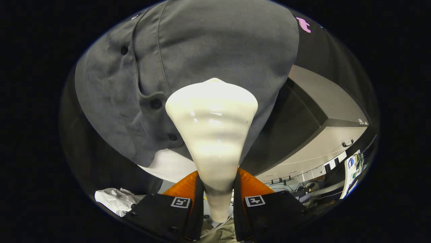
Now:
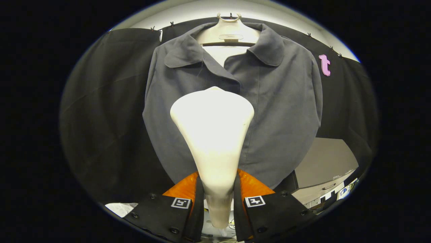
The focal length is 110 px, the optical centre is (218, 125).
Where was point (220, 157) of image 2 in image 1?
moved
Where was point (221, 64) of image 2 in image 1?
out of view
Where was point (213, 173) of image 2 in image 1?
moved
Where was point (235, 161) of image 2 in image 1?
moved
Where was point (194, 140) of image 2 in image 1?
moved
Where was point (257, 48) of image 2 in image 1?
out of view
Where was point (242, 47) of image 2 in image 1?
out of view
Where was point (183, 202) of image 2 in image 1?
on the gripper
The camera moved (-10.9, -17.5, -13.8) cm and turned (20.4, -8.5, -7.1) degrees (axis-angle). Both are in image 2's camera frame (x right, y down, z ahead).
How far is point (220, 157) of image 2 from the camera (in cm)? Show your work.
Match in image 1: it moved, so can't triangulate
Depth ≈ 11.1 cm
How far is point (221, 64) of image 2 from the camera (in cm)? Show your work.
Match in image 1: out of view, so can't triangulate
Depth ≈ 16.7 cm
